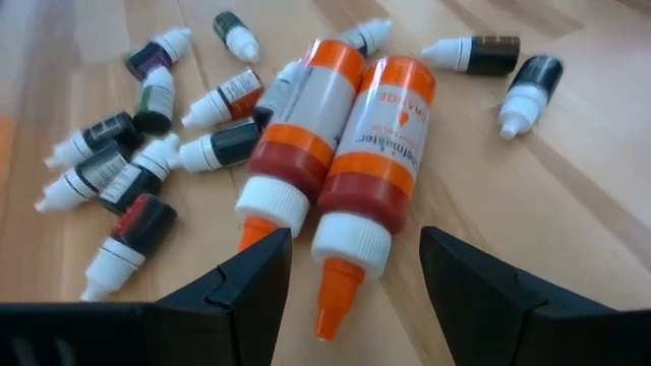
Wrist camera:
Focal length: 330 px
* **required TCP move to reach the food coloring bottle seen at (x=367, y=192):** Right: 0.004 meters, up: 0.014 meters, forward: 0.010 meters
